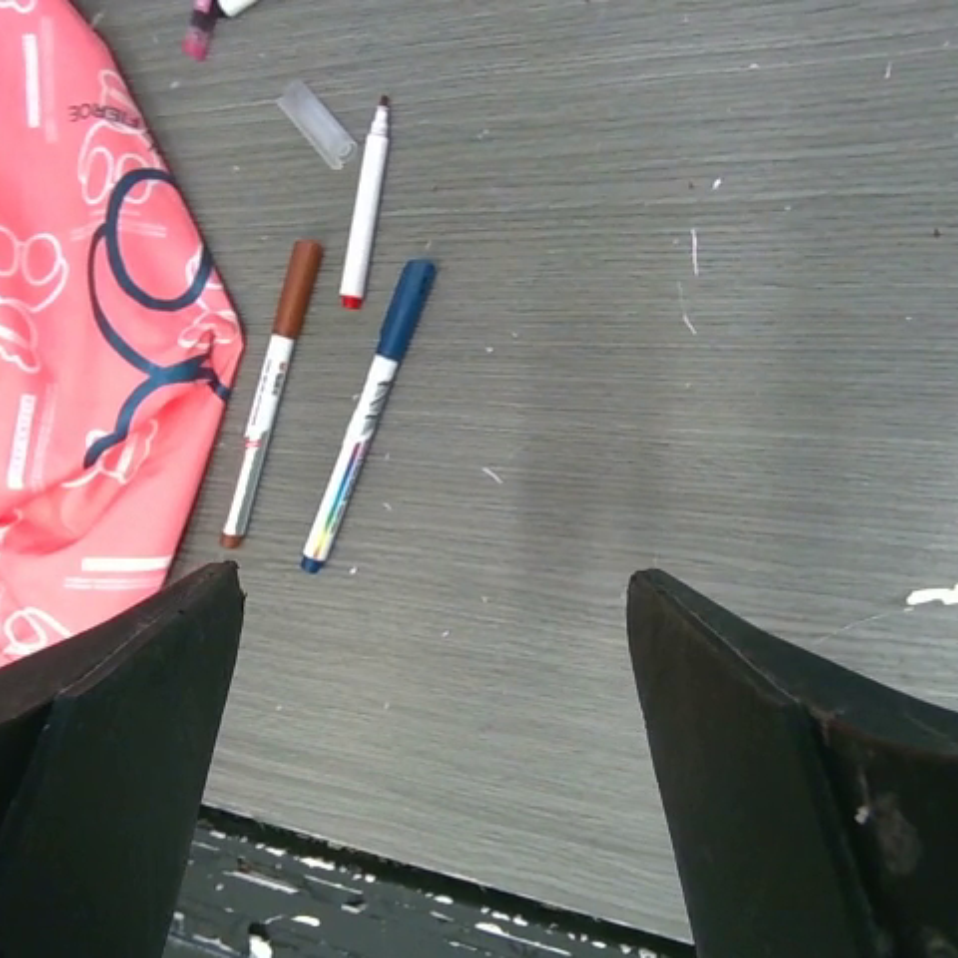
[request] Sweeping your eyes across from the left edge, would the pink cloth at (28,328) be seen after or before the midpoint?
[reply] before
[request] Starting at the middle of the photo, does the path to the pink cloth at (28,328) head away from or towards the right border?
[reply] away from
